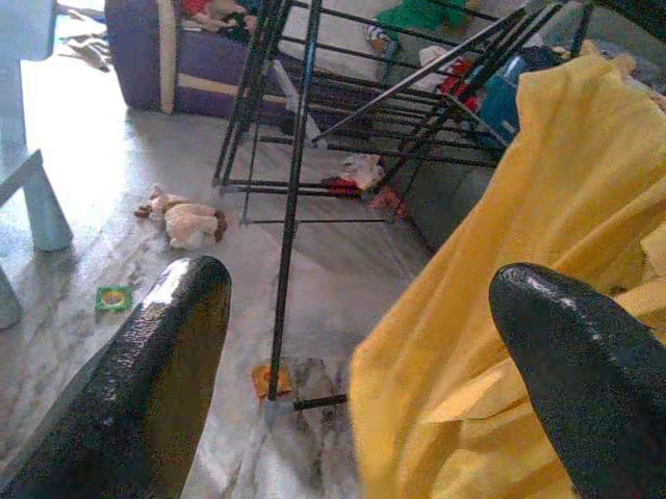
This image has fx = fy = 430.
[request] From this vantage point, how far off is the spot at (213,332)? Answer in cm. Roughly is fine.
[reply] 9cm
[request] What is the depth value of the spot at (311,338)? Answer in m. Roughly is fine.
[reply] 1.01m
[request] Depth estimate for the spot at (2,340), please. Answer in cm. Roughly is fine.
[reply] 81cm
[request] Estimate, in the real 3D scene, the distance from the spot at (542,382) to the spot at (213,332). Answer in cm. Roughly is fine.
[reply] 7cm
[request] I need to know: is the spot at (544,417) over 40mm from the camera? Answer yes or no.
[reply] yes
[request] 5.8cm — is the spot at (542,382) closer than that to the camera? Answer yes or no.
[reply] no
